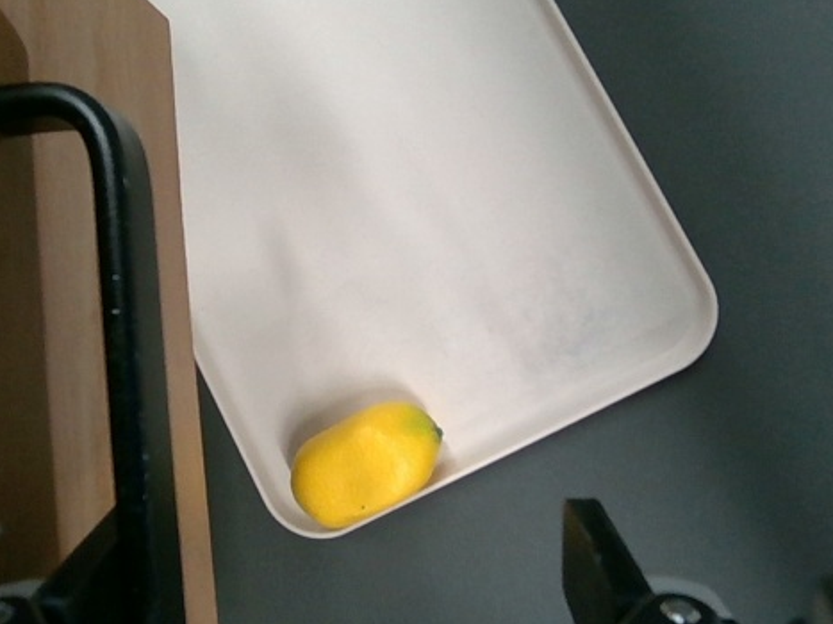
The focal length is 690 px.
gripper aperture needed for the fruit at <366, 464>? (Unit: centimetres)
4.9 cm.
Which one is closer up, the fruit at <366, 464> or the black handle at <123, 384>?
The black handle.
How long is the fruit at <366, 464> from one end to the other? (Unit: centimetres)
8.3 cm.
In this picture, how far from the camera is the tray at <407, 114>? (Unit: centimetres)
38.8 cm.
